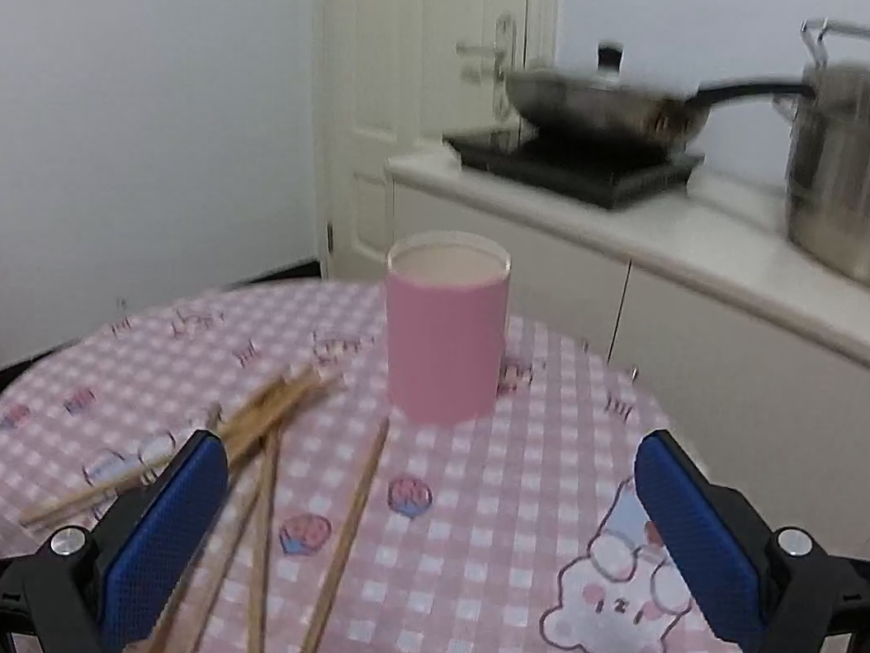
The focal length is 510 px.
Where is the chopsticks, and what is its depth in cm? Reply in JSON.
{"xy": [267, 498], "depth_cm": 28.0}
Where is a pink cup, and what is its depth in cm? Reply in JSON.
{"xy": [444, 333], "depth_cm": 31.2}
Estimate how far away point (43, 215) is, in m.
1.227
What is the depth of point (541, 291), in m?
0.594
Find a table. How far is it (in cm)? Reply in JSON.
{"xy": [514, 622], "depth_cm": 21.3}
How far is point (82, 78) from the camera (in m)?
1.162
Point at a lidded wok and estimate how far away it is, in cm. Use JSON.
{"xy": [597, 101], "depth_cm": 58.5}
